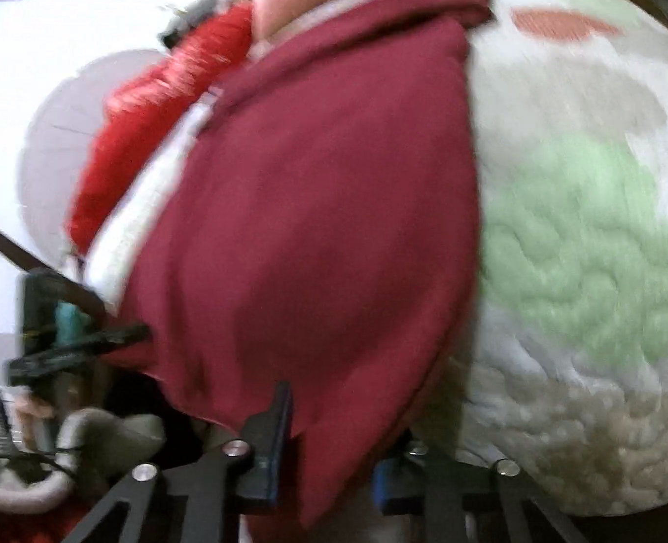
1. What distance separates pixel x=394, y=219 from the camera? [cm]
11.2 cm
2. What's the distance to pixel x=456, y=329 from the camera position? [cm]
9.1 cm
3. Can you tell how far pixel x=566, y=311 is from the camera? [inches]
2.8 in
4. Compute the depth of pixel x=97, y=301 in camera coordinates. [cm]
41.3 cm
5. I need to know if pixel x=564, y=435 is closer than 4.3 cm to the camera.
no
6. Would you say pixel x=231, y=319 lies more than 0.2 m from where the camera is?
no
